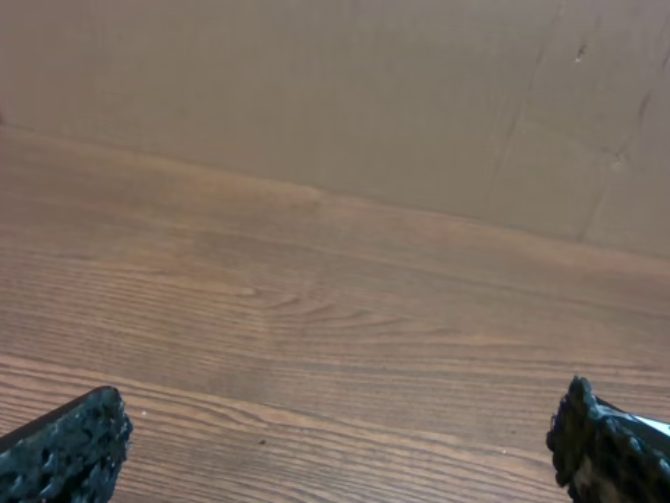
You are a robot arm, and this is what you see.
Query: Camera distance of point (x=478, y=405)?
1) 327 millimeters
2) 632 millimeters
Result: 1)
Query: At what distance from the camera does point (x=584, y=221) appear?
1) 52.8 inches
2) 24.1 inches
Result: 2)
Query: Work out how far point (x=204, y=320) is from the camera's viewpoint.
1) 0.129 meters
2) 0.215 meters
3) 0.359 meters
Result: 3)
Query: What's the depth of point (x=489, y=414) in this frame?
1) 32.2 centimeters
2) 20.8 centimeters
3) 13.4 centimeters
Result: 1)
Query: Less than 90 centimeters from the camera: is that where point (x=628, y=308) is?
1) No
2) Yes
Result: 2)
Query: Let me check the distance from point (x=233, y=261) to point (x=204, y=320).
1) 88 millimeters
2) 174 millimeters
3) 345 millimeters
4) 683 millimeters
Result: 1)
